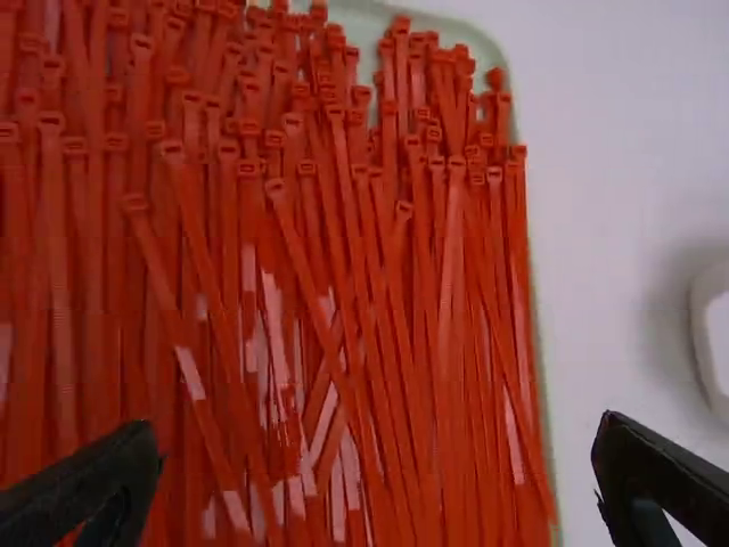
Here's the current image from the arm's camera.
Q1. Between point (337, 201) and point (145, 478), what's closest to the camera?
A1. Point (145, 478)

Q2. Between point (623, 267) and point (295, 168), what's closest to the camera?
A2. Point (295, 168)

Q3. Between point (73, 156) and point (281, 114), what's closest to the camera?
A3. Point (73, 156)

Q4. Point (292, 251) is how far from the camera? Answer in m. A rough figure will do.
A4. 0.20 m

